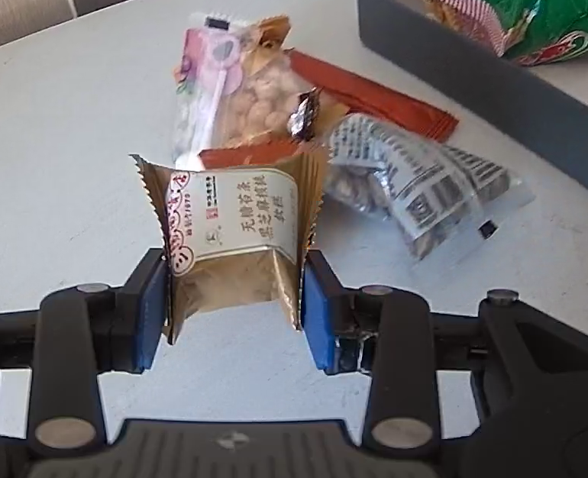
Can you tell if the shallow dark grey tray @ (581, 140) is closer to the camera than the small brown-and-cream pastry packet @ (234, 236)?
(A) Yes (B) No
B
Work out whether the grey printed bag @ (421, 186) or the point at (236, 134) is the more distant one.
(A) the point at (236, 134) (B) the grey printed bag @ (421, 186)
A
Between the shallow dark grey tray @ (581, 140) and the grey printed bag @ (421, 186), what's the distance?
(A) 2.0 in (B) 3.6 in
B
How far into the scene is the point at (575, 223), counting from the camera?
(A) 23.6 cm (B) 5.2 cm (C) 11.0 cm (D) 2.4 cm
A
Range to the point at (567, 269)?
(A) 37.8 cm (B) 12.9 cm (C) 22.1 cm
C
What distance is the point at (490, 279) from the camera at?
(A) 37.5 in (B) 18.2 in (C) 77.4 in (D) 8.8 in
D
